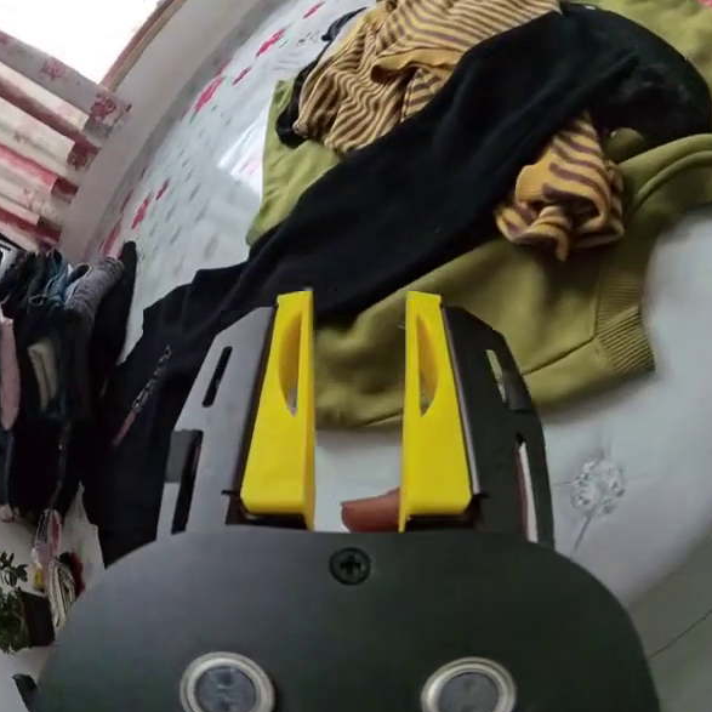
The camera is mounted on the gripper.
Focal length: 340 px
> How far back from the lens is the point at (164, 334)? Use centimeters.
Depth: 52.2 cm.
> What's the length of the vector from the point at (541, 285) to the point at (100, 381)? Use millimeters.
My estimate is 944 mm.
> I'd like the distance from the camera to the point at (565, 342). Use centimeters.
Close to 19.2 cm.
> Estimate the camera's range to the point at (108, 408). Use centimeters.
Close to 66.1 cm.
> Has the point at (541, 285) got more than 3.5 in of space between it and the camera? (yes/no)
yes
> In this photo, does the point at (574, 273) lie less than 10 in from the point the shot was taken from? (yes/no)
yes
